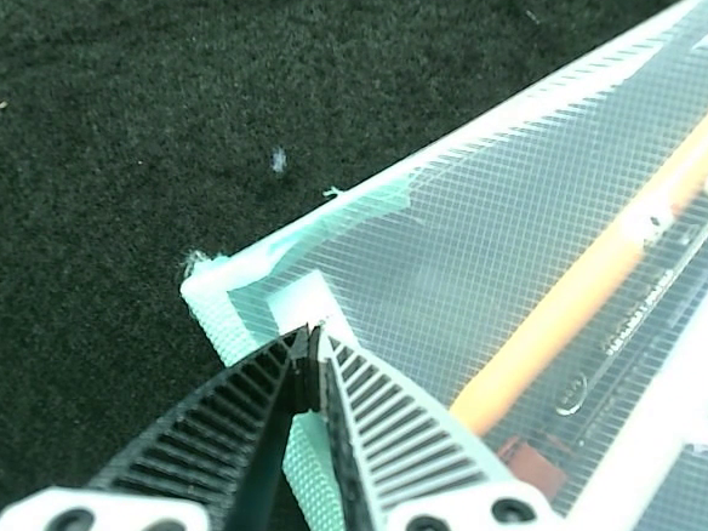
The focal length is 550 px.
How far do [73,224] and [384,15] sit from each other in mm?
150

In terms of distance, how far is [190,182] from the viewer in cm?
21.6

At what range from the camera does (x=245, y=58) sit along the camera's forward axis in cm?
22.1

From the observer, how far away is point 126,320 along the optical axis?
21.1 centimetres

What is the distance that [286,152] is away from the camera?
22.2 cm

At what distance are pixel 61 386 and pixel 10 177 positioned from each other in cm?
8.2

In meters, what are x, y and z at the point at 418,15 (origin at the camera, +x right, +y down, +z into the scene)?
(0.027, -0.103, 0.227)

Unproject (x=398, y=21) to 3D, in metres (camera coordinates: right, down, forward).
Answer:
(0.018, -0.101, 0.226)

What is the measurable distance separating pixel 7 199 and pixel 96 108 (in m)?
0.048

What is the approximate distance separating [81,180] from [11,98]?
4.2 centimetres

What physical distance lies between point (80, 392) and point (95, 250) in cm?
5.4

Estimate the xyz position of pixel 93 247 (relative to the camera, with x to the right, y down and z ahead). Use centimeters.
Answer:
(-10.0, -0.7, 21.2)

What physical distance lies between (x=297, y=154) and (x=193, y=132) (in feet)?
0.137

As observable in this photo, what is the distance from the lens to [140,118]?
21.5cm

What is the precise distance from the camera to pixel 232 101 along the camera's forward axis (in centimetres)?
22.0

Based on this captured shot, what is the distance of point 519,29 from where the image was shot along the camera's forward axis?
0.229 meters

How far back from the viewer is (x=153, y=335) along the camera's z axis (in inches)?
8.32

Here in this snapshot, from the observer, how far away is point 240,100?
22.1 centimetres
